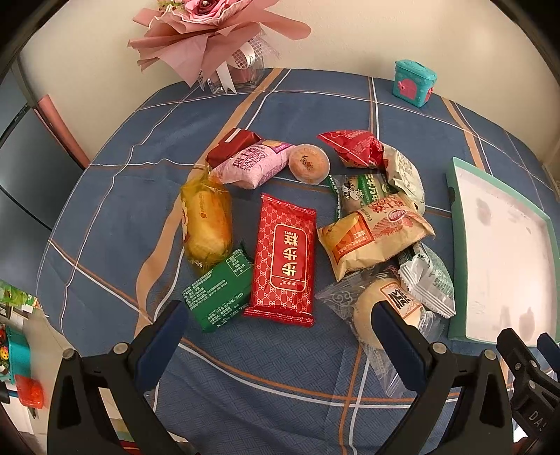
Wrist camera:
Prompt: depth from camera for pixel column 429, row 305
In centimetres, please. Round it.
Response: 16

Prompt: Is pixel column 287, row 93 further away from the camera than pixel column 258, row 269?
Response: yes

Prompt: Can you tell me whether pixel column 137, row 131 or pixel column 155, row 85 is closer to the camera?
Response: pixel column 137, row 131

Prompt: If you measured straight from pixel column 155, row 85 to pixel column 210, row 204 with a ruler, what would you get? In centimetres, please. Round it.
Response: 79

Prompt: the camera and pixel column 210, row 204 more than 19 centimetres apart?
Response: yes

Prompt: distance from camera to pixel column 399, row 269? In centimetres, please. Round it.
Response: 19

